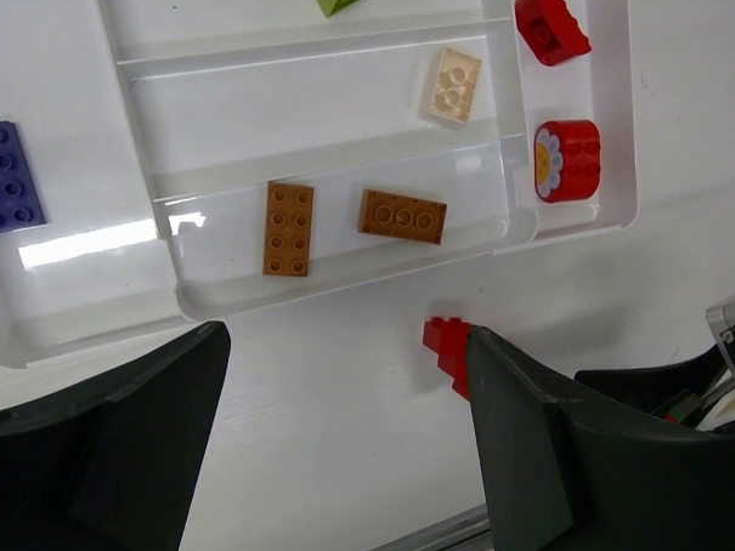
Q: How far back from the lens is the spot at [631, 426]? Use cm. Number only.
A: 7.2
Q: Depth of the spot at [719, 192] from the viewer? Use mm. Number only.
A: 458
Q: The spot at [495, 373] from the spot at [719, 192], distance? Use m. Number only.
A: 0.473
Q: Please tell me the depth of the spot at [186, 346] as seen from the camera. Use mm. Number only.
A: 117
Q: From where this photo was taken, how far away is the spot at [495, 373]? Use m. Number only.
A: 0.114
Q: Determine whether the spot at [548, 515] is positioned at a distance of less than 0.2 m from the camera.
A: Yes
